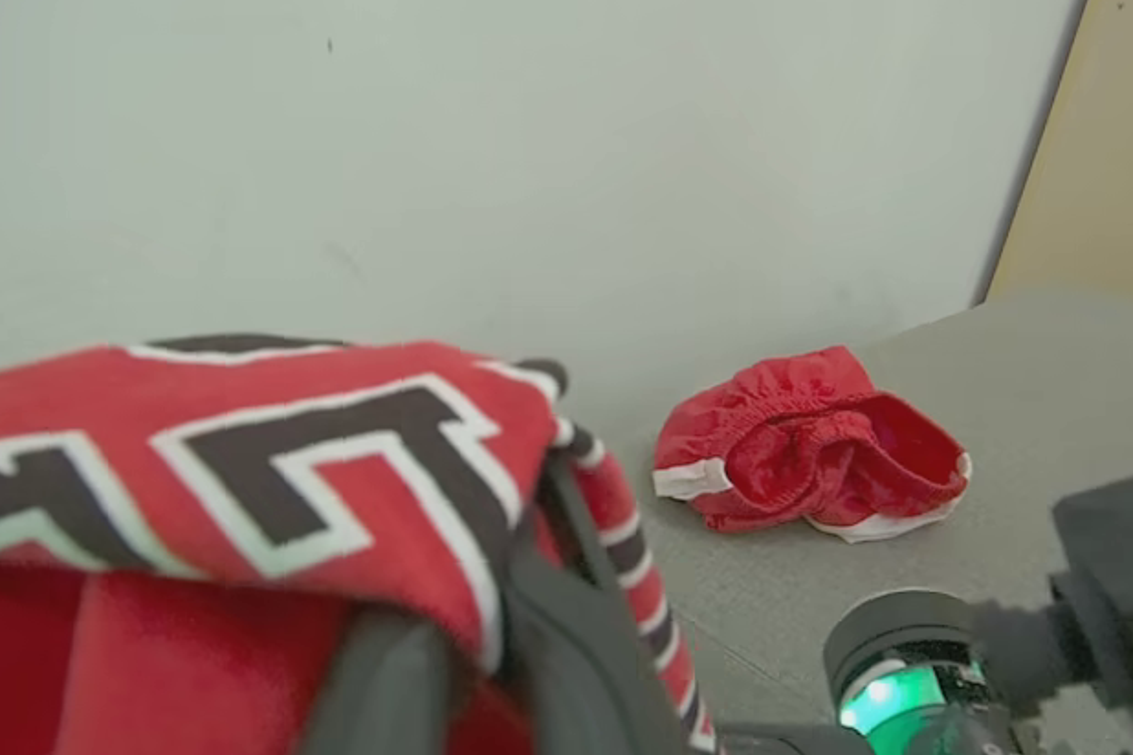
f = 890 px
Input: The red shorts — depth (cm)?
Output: Close to 54.0 centimeters.
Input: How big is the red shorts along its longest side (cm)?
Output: I'd put the red shorts at 18.2 centimeters.
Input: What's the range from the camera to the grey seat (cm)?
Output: 78.1 centimeters or so.
